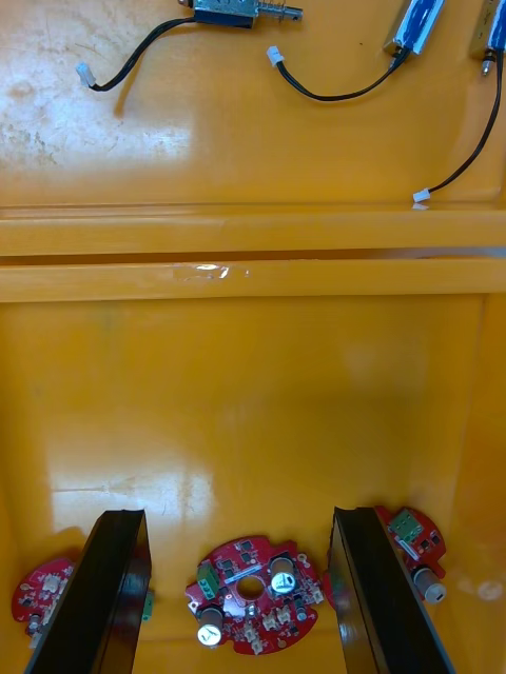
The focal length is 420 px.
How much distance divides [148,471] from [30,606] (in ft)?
0.408

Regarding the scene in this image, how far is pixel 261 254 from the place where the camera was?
0.171 meters

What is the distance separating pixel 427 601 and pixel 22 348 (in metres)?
0.330

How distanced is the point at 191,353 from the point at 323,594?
19.6 cm

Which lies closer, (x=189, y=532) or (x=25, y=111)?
(x=25, y=111)

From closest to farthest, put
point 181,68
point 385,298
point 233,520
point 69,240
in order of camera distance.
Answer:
point 69,240
point 181,68
point 385,298
point 233,520

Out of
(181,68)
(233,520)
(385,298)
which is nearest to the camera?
(181,68)

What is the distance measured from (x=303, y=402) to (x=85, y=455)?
5.55 inches

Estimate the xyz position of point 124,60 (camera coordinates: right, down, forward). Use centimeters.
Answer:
(-5.9, -13.3, 20.5)

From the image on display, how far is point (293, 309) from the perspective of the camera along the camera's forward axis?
0.241 meters

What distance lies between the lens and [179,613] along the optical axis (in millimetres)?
299

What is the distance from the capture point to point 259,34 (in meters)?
0.205

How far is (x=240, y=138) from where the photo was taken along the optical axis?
217mm

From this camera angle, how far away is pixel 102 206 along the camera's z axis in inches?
8.78

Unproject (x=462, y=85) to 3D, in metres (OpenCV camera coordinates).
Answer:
(0.115, -0.127, 0.215)

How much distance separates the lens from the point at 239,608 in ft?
0.943

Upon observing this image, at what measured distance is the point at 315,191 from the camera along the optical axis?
0.739 ft

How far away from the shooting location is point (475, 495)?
10.38 inches

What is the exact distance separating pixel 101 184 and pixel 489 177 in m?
0.213

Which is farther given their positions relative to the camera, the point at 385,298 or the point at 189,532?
the point at 189,532

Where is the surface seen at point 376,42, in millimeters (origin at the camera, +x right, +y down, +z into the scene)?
(68, -145, 208)

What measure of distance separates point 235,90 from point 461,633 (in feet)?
1.233

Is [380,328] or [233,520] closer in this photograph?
[380,328]
